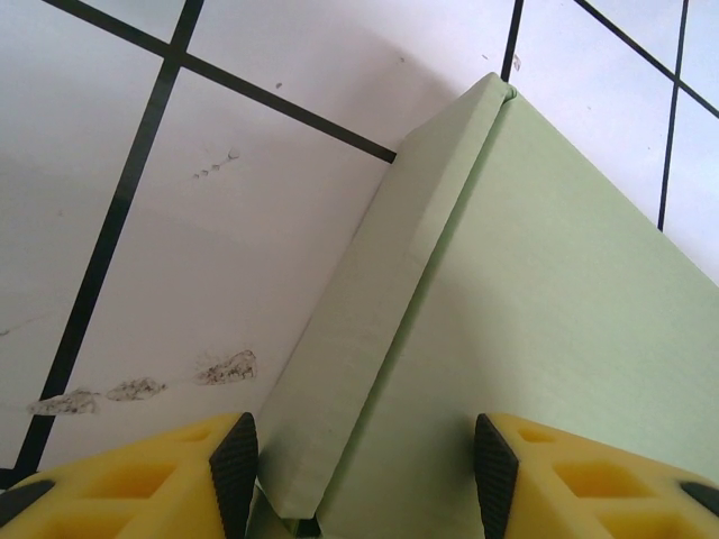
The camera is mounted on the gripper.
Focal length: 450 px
Would you say the box panel @ (539, 281) lies more than 4 cm from where the camera is? -> Yes
i need the depth for the surface at (161, 130)
Measure in cm. Reply in plain English. -> From the viewpoint of this photo, the surface at (161, 130) is 10.6 cm away.
What's the depth of the surface at (173, 177) in this frame? Measure in cm. Reply in plain English. -> The distance from the camera to the surface at (173, 177) comes out to 10.6 cm.
Camera distance of the surface at (636, 320)? Measure in cm. Reply in plain English. -> The surface at (636, 320) is at a depth of 11.8 cm.
Give me the range from the camera to the surface at (527, 431). Measure in cm. Reply in plain English. -> The surface at (527, 431) is at a depth of 8.0 cm.
What distance separates the surface at (345, 104) from the camera? Measure in cm. Reply in plain English. -> In this image, the depth of the surface at (345, 104) is roughly 12.8 cm.
Q: distance between the box panel @ (539, 281) and the surface at (345, 356)? Measure in cm. Reply in plain English. -> The direct distance between the box panel @ (539, 281) and the surface at (345, 356) works out to 5.0 cm.
How far away does the surface at (345, 356) sit from the point where this was shot? Measure in cm. Reply in plain English. -> Looking through the camera, the surface at (345, 356) is about 8.6 cm away.
